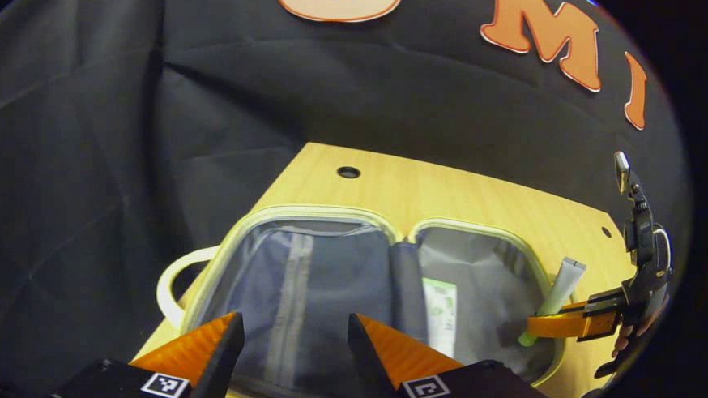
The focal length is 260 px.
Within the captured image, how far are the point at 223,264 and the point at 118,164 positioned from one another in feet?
1.778

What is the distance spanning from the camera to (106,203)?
0.446 meters

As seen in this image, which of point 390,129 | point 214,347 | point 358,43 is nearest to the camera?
point 214,347

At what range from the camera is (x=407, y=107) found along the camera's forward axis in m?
0.581

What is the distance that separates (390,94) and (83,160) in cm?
76.6

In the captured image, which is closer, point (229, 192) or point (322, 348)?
point (322, 348)

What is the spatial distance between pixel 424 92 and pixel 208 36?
0.563 metres

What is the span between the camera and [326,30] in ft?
1.530

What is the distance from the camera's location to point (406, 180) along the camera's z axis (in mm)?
606

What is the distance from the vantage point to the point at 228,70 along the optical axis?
541mm

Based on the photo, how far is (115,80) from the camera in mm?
365

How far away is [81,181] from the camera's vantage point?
35.6 cm

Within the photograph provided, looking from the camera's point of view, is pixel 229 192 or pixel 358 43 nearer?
pixel 358 43

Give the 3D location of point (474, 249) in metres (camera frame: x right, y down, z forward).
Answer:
(0.189, 0.083, 0.364)

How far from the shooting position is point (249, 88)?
0.581 meters

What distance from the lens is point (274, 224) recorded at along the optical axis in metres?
0.339

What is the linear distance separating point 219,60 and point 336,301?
677 millimetres

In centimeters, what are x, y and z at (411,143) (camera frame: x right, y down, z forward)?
(15.3, -16.1, 65.4)

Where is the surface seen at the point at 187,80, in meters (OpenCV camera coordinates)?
(-0.443, -0.392, 0.546)

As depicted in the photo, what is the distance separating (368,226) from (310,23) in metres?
0.513

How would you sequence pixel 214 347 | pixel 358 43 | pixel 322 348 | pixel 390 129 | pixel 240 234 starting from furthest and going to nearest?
pixel 390 129 > pixel 358 43 > pixel 240 234 > pixel 322 348 > pixel 214 347

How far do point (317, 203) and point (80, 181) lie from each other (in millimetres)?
588
